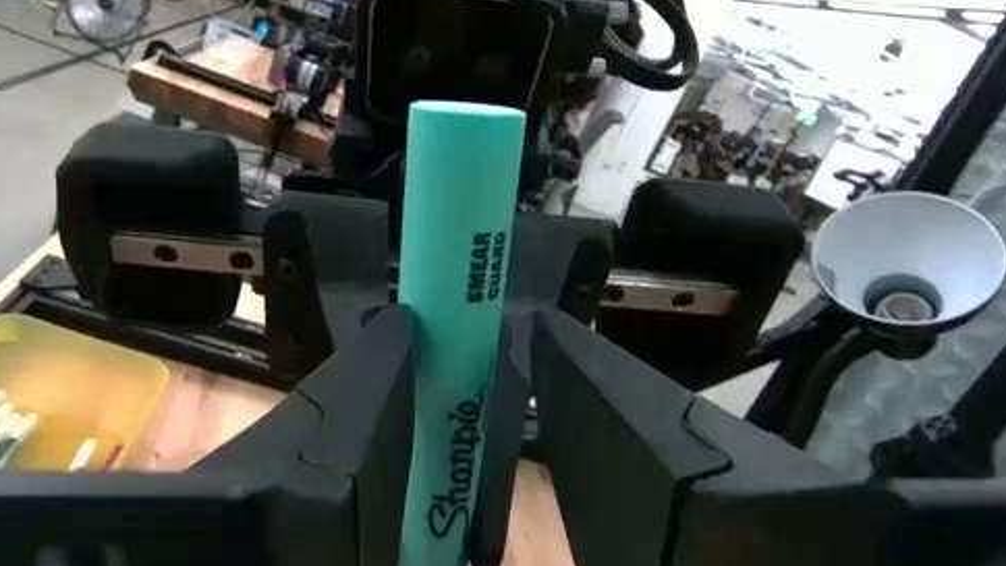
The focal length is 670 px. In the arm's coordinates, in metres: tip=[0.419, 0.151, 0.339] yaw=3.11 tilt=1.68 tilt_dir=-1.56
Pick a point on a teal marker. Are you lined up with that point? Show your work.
Teal marker: at (465, 135)
Where the gripper would land, going straight down: (487, 343)
Error right in the picture ~ -0.015 m
Error up in the picture ~ -0.004 m
Picture right, in the arm's axes = (cos(yaw), sin(yaw)) = (cos(3.11), sin(3.11)) = (-1.000, 0.032)
Picture up, in the arm's axes = (-sin(yaw), cos(yaw)) = (-0.032, -1.000)
Move = error right * picture right + error up * picture up = -0.015 * (-1.000, 0.032) + (-0.004) * (-0.032, -1.000) = (0.015, 0.004) m
Target = tip + move = (0.419, 0.151) + (0.015, 0.004) = (0.434, 0.155) m
Length of the move = sqrt(0.015**2 + 0.004**2) = 0.016 m
Lined up (within 0.02 m)? 0.016 < 0.02, so yes
